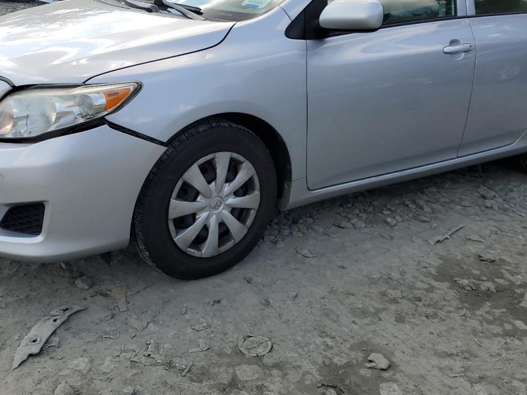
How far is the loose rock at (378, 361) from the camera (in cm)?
260.2
